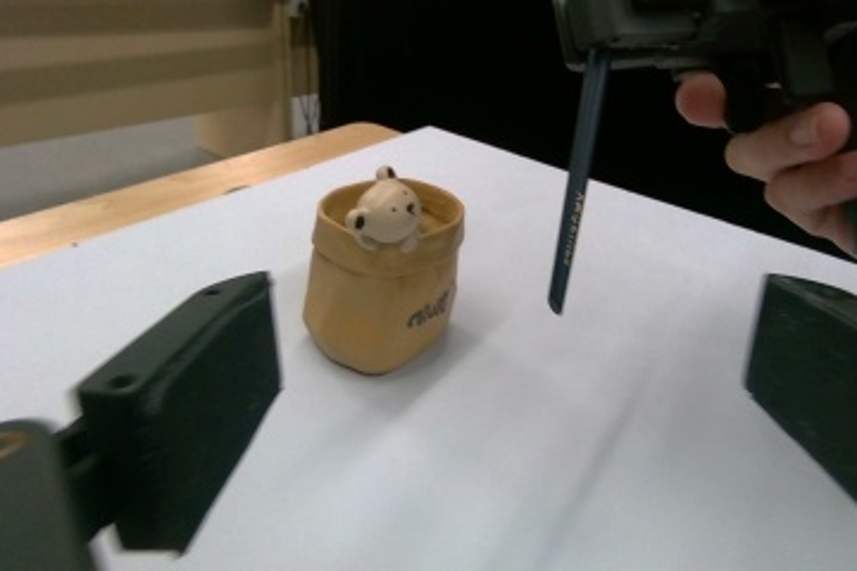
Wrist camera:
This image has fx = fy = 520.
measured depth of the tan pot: 23.8 cm
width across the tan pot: 7.3 cm
